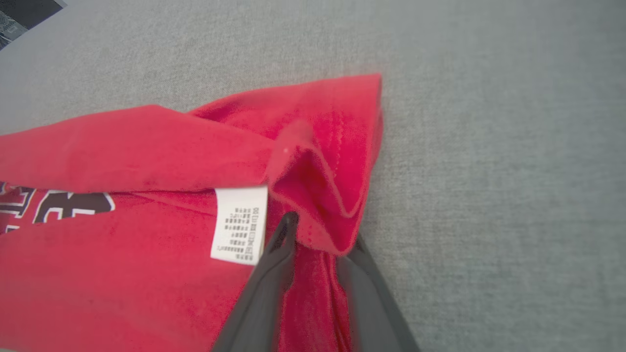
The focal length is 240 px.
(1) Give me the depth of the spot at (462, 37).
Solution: Around 10.0 cm
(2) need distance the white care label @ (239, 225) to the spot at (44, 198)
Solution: Around 15.5 cm
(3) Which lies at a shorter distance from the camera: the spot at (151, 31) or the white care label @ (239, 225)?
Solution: The white care label @ (239, 225)
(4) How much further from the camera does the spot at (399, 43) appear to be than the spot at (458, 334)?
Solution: Around 2.9 cm
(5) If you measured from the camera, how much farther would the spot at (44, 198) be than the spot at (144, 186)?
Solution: Around 3.8 cm
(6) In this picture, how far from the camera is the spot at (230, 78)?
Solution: Around 13.2 cm
